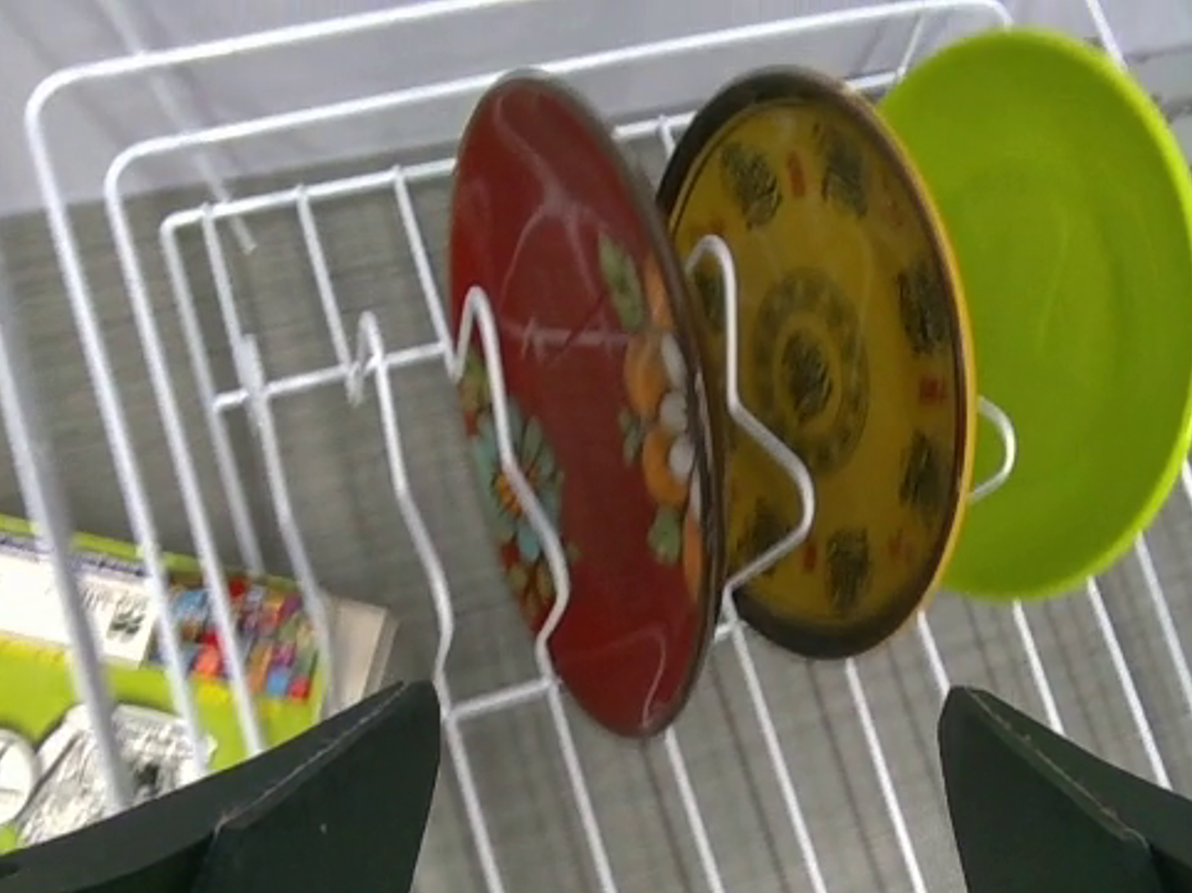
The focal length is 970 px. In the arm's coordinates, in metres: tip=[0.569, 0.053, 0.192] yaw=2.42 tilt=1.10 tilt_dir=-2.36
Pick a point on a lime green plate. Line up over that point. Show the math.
Lime green plate: at (1052, 164)
Going straight down, the gripper lands at: (646, 742)
Error right in the image ≈ 0.100 m
Error up in the image ≈ 0.145 m
Image right, in the arm's axes = (cos(yaw), sin(yaw)) = (cos(2.42), sin(2.42)) = (-0.751, 0.661)
Image up, in the arm's axes = (-sin(yaw), cos(yaw)) = (-0.661, -0.751)
Move = error right · image right + error up · image up = 0.100 · (-0.751, 0.661) + 0.145 · (-0.661, -0.751) = (-0.171, -0.043) m
Target = tip + move = (0.569, 0.053) + (-0.171, -0.043) = (0.398, 0.010) m
Length of the move = √((-0.171)² + (-0.043)²) = 0.176 m
Lined up already (within 0.02 m)? 0.176 ≥ 0.02, so no
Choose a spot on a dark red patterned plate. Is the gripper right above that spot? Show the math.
Dark red patterned plate: at (557, 231)
Going straight down, the gripper lands at: (646, 742)
Error right in the image ≈ -0.024 m
Error up in the image ≈ 0.111 m
Image right, in the arm's axes = (cos(yaw), sin(yaw)) = (cos(2.42), sin(2.42)) = (-0.751, 0.661)
Image up, in the arm's axes = (-sin(yaw), cos(yaw)) = (-0.661, -0.751)
Move = error right · image right + error up · image up = -0.024 · (-0.751, 0.661) + 0.111 · (-0.661, -0.751) = (-0.055, -0.099) m
Target = tip + move = (0.569, 0.053) + (-0.055, -0.099) = (0.514, -0.046) m
Length of the move = √((-0.055)² + (-0.099)²) = 0.113 m
Lined up (within 0.02 m)? 0.113 ≥ 0.02, so no
